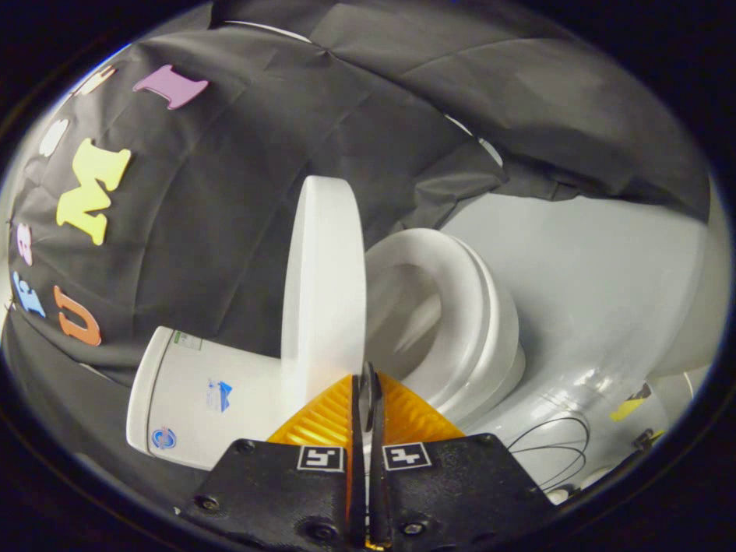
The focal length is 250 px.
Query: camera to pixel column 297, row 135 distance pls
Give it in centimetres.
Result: Roughly 72.9cm.
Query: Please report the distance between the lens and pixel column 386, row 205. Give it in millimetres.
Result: Looks like 1037mm.
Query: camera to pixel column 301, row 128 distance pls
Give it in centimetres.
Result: Looks like 71.6cm.
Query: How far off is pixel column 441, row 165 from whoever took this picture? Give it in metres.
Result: I'd say 0.930m.
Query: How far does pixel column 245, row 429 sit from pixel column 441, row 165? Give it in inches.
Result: Approximately 46.1in.
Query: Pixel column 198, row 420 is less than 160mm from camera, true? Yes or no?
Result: No
